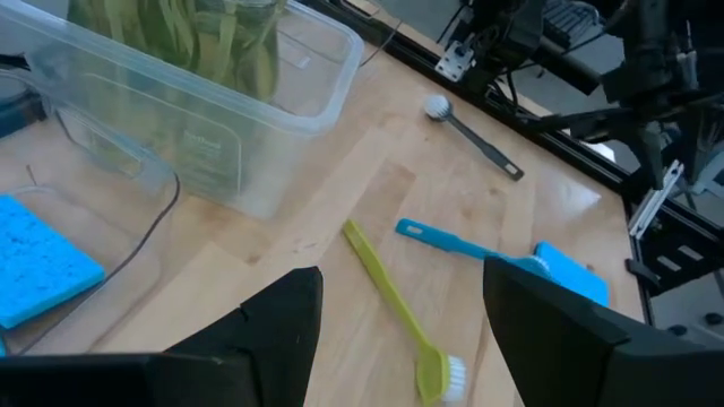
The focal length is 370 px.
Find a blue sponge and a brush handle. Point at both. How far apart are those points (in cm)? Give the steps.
Blue sponge: pixel (49, 271), depth ≈ 25.4 cm
Brush handle: pixel (355, 236), depth ≈ 39.3 cm
Difference in the image plane ≈ 21.2 cm
Depth difference = 39.3 − 25.4 = 13.9 cm
Straight-line distance = √(difference in the image plane² + depth difference²) = √(21.2² + 13.9²) = 25.4 cm
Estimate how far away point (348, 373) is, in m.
0.312
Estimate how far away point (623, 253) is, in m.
0.583
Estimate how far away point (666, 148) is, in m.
0.637
